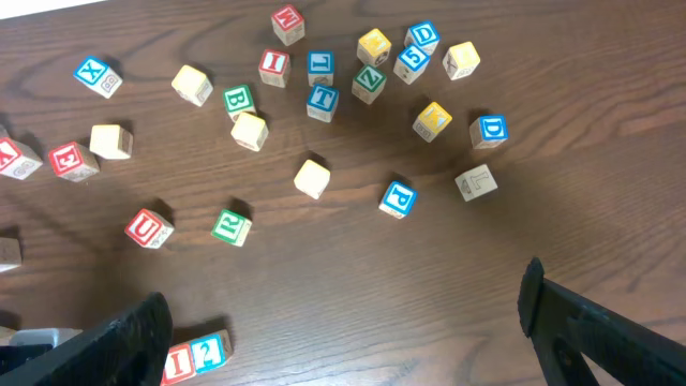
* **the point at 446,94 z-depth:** 44.7 cm
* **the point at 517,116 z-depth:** 44.6 cm
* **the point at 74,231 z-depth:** 38.8 cm
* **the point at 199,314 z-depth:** 37.5 cm
